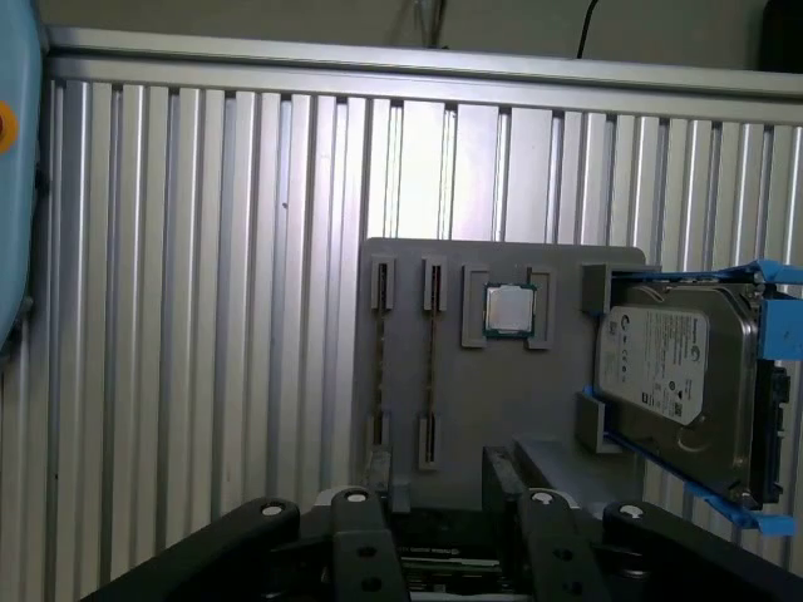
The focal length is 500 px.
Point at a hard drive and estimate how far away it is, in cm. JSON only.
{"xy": [690, 389], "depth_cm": 25.0}
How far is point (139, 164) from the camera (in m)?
0.35
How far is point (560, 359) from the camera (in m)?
0.36
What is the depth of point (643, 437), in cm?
29.1
